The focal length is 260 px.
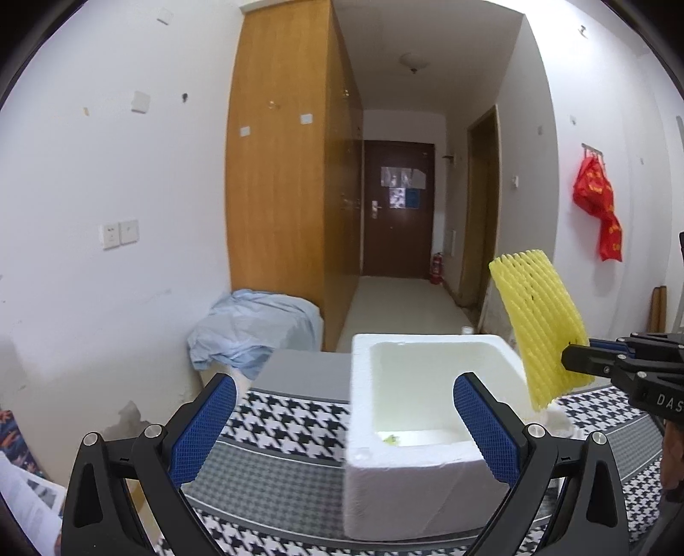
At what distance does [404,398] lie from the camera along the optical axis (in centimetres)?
29.9

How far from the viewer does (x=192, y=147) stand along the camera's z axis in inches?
37.81

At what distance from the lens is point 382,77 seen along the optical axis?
212.4 cm

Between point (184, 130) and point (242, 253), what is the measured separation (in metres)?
0.786

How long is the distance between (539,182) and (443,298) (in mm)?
2037

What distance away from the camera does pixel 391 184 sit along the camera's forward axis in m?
3.501

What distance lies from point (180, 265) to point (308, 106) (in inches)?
40.59

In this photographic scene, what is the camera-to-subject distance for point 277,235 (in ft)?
4.513

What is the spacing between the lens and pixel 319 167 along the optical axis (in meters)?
1.225

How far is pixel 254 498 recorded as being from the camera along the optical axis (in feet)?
0.753

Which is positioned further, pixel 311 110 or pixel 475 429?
pixel 311 110

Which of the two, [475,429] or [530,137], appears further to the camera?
[530,137]

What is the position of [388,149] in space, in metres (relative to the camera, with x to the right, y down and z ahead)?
(0.639, -2.139, 3.339)

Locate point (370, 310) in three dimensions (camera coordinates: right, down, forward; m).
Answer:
(0.277, 0.136, 2.726)

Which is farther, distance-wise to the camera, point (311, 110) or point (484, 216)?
point (484, 216)

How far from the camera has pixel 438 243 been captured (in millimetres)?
3679

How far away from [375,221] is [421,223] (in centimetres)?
67.4
